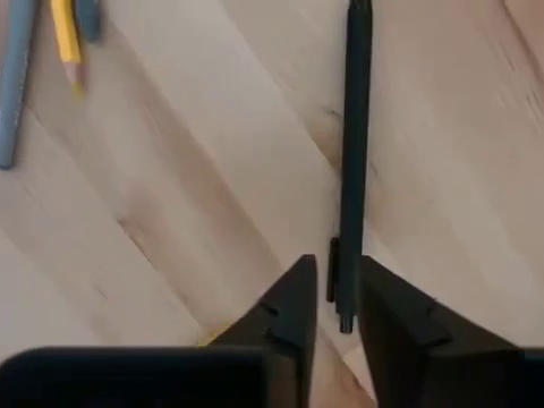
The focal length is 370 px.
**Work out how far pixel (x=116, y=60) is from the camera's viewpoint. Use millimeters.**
157

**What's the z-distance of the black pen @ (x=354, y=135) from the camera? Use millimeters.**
147

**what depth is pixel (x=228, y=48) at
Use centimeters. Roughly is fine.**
15

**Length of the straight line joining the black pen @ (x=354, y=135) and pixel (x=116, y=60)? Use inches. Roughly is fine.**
4

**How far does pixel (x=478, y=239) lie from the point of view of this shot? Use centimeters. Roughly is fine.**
15

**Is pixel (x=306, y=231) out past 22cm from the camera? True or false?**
false

